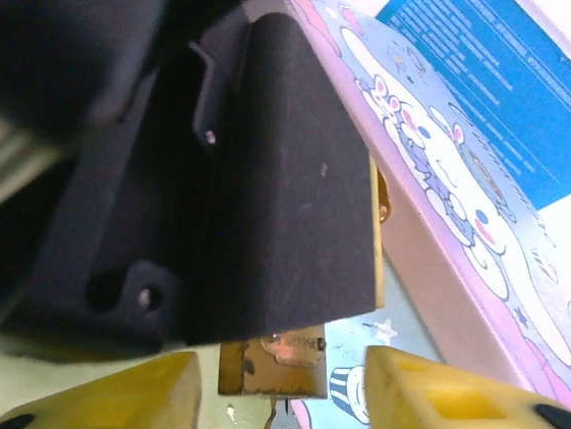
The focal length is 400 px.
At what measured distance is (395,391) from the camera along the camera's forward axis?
0.228 ft

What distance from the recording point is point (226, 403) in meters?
0.136

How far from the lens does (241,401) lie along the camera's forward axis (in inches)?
5.49

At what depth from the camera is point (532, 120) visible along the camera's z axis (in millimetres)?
260

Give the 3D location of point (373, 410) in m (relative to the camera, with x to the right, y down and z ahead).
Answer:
(0.018, 0.040, 0.080)

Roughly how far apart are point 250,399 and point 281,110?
0.116 m

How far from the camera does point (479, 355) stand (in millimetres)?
96

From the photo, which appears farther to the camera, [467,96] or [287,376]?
[467,96]

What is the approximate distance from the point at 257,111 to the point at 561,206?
0.981ft

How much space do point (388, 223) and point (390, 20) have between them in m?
0.208

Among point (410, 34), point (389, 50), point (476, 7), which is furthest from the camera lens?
point (410, 34)

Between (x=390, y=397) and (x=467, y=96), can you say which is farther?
(x=467, y=96)

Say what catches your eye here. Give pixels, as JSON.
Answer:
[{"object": "blue tin", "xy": [455, 171]}, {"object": "padlock", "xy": [272, 366]}]

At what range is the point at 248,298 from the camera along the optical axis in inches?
1.88

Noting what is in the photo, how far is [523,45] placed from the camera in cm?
23.9

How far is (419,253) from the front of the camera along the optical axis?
104mm

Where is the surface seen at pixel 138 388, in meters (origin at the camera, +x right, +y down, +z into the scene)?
(-0.027, 0.032, 0.072)

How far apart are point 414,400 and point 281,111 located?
0.052 m
